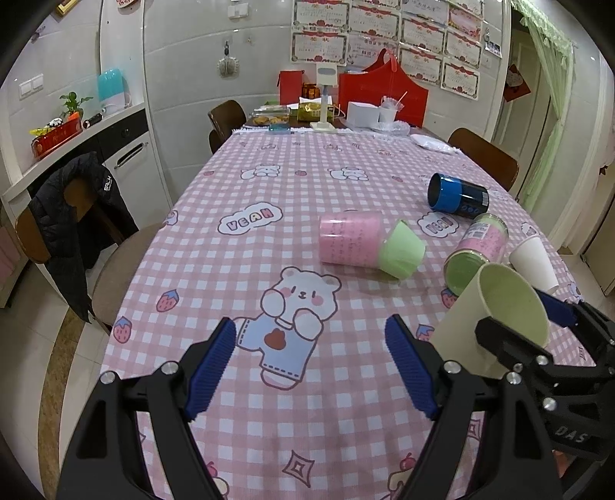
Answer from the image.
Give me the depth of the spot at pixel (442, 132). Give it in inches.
Roughly 44.6 inches from the viewpoint.
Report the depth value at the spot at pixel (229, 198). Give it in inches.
Its depth is about 14.9 inches.
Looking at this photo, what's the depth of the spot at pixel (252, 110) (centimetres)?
It's 106.1 centimetres away.
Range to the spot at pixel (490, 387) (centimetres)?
About 5.9 centimetres.
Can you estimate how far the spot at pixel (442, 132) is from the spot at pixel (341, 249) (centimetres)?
approx 140.5 centimetres
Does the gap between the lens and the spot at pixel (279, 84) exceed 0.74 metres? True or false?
true
